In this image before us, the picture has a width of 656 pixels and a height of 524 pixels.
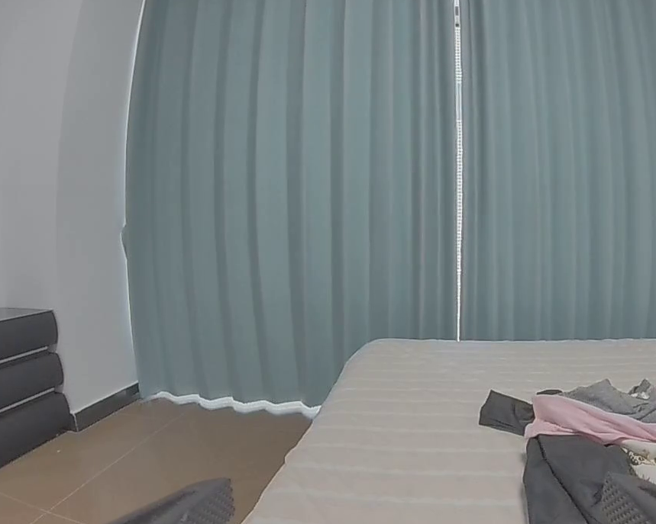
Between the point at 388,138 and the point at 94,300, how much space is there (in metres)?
1.600

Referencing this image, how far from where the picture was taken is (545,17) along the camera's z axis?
1557 millimetres

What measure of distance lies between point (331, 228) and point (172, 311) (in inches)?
37.10

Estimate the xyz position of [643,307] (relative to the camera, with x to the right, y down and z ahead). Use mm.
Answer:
(1477, 204, 1482)

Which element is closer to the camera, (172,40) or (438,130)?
(438,130)

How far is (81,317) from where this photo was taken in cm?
177.8

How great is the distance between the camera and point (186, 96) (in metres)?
1.971

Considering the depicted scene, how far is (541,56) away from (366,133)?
0.919m

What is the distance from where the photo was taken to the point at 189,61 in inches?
77.35

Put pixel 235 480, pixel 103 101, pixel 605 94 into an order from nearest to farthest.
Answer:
pixel 235 480 < pixel 605 94 < pixel 103 101

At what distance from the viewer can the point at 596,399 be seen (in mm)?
500

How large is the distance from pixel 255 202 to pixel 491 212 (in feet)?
3.590

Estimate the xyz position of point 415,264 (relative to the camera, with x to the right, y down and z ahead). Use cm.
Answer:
(38.1, 0.8, 172.1)

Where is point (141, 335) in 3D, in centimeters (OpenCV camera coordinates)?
(-101.8, 38.3, 208.3)

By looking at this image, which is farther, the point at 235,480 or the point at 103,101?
the point at 103,101

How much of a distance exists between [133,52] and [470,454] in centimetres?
245.8

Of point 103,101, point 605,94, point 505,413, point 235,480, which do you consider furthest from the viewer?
point 103,101

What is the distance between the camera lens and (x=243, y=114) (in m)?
1.904

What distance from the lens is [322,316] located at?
1.841 metres

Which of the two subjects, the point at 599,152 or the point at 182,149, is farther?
the point at 182,149

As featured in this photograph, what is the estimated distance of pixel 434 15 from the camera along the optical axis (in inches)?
65.85

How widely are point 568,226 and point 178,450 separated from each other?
1.965 m

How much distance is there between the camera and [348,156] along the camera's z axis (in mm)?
1785
